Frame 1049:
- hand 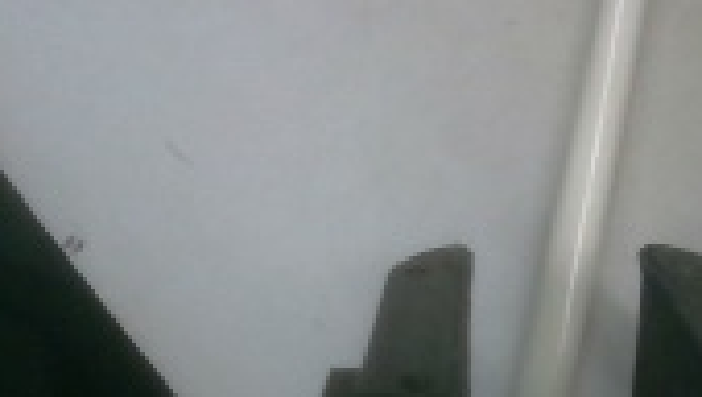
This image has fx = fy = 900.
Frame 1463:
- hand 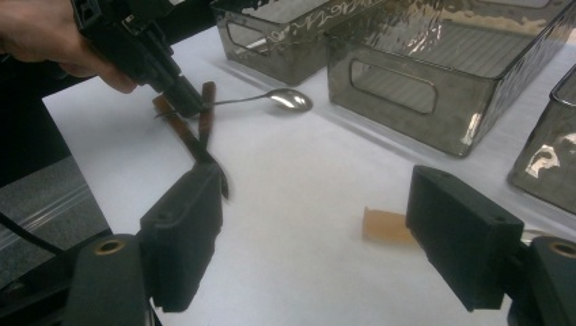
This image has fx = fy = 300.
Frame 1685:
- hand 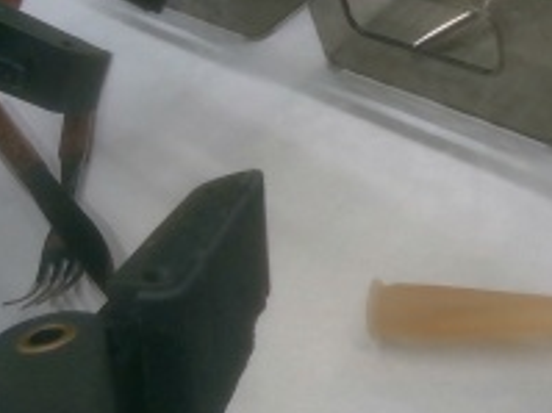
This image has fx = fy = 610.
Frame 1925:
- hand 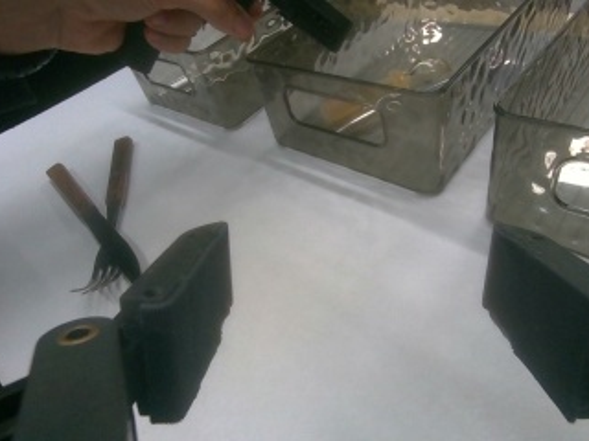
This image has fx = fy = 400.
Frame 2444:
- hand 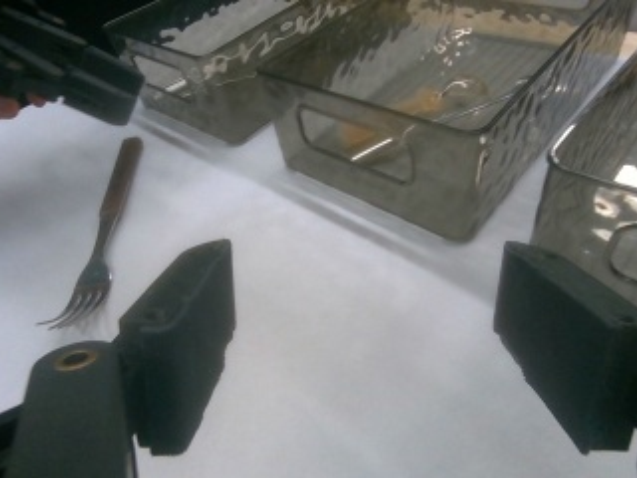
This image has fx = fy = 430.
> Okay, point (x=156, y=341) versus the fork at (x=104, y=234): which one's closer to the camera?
point (x=156, y=341)
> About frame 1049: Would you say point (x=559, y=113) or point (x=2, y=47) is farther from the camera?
point (x=2, y=47)
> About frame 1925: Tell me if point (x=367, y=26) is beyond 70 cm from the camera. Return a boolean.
false
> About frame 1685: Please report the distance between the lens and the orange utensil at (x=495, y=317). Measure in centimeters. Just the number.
18.7
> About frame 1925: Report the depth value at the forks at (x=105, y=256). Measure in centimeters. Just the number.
29.1
